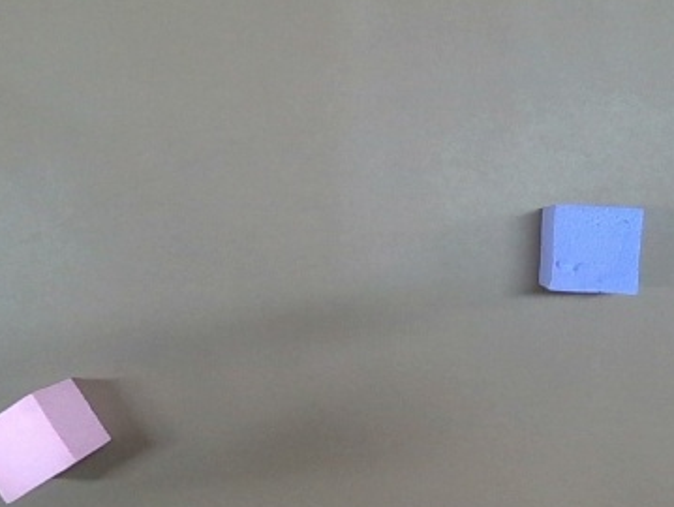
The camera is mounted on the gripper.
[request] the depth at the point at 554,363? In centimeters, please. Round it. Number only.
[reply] 54
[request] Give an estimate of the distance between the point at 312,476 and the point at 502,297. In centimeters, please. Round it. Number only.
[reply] 21
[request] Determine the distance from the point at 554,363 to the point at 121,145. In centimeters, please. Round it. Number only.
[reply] 37
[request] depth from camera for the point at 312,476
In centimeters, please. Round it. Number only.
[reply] 57
